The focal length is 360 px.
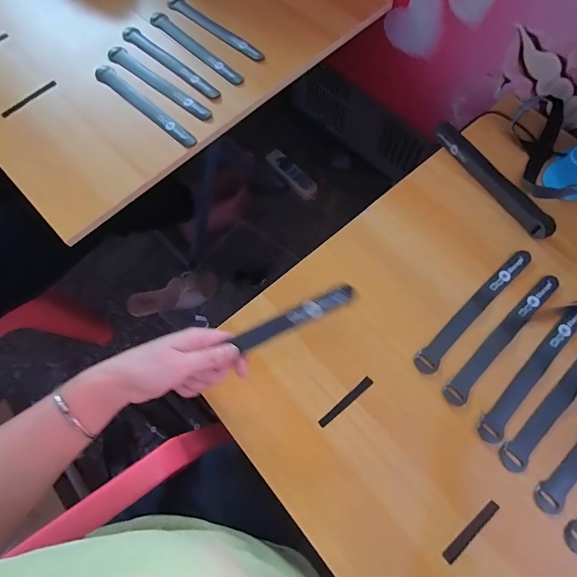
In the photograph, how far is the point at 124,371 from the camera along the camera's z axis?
0.32 metres

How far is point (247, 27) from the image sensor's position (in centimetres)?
68.8

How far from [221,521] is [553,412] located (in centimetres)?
37.1

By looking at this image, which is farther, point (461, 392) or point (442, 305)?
point (442, 305)

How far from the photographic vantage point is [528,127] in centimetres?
50.5

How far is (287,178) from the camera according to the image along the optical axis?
102.8cm

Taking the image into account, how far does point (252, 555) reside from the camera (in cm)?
32.1

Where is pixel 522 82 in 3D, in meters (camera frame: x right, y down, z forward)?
(0.360, -0.317, 0.551)

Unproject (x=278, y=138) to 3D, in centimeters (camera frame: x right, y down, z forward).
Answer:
(-3.0, -46.0, 110.3)

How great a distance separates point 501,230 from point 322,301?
27.8 cm

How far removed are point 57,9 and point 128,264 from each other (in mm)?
527

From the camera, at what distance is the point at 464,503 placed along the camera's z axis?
1.176 ft

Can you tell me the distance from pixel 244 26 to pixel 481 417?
763 millimetres

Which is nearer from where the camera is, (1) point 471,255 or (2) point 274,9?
(1) point 471,255

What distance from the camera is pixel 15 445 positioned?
309 millimetres

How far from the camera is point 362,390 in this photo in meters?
0.39

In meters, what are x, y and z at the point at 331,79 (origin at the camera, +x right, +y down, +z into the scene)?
(0.117, -0.570, 0.979)

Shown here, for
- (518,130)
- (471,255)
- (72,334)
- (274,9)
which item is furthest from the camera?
(72,334)

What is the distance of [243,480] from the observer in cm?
41.1

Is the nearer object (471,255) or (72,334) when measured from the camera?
(471,255)

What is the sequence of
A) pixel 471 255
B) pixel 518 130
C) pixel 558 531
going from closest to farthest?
pixel 558 531, pixel 471 255, pixel 518 130

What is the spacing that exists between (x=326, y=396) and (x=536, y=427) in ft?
0.72

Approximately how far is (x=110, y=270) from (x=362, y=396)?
760mm
